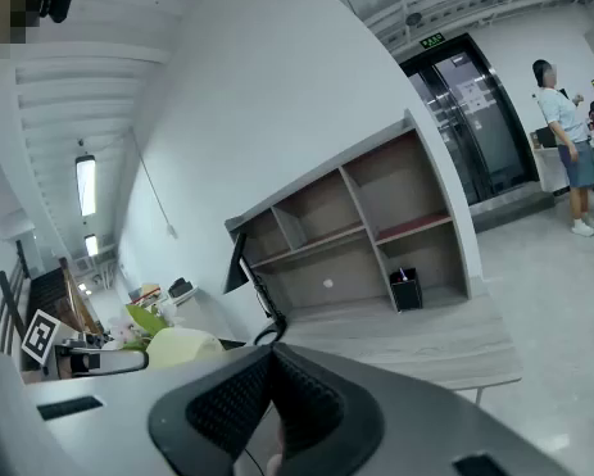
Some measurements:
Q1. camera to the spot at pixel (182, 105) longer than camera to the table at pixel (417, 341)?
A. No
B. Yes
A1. B

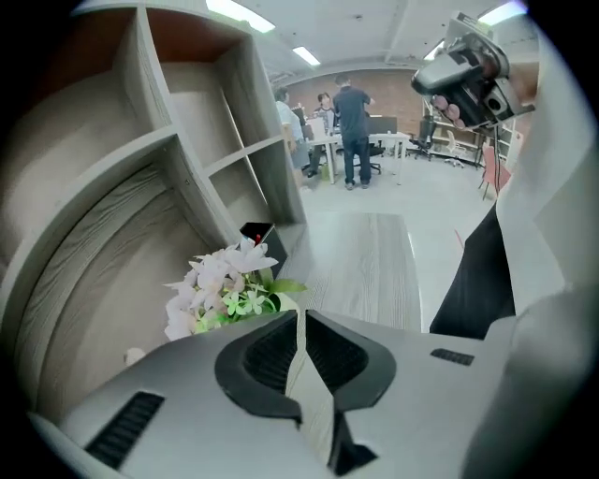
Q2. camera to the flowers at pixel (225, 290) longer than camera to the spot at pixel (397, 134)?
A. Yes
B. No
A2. B

